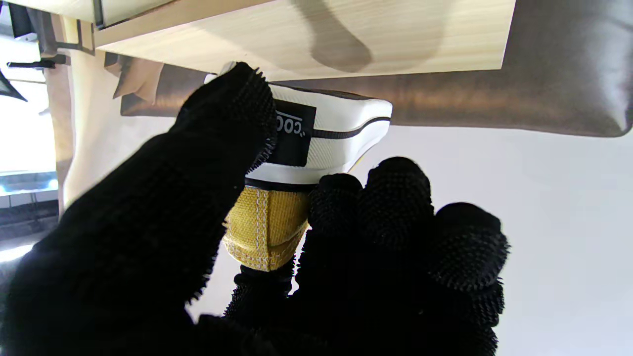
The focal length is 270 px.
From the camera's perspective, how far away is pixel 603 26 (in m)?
0.217

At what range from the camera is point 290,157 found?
12.1 cm

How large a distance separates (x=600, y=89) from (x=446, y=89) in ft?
0.393

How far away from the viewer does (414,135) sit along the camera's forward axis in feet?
1.047

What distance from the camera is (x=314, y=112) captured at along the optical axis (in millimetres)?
123

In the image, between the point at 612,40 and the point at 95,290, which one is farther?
the point at 612,40

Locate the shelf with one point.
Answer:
[306, 40]

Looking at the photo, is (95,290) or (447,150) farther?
(447,150)

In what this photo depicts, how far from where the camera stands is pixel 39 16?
25.72 inches

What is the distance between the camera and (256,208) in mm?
120

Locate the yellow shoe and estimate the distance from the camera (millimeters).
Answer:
[269, 225], 122 millimeters

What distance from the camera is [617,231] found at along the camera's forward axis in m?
0.233

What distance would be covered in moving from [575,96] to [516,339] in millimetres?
251

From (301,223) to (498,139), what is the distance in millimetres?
253

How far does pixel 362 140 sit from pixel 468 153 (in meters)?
0.207

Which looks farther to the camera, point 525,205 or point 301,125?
point 525,205

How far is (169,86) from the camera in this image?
51.1cm

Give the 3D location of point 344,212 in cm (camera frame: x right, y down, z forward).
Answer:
(1.4, 1.0, 10.7)

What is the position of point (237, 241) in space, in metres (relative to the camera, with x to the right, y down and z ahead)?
(-0.033, 0.024, 0.124)
